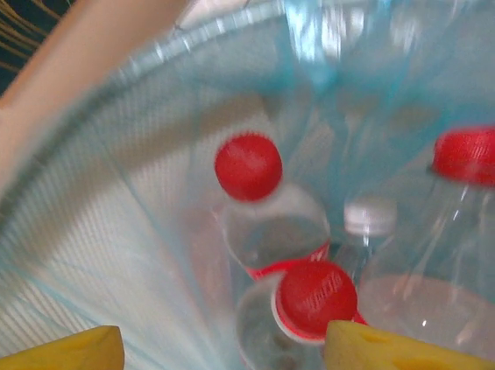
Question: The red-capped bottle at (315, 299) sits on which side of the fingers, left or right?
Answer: Right, I think.

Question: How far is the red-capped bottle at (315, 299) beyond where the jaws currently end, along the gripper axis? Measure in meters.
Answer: Around 0.031 meters to go.

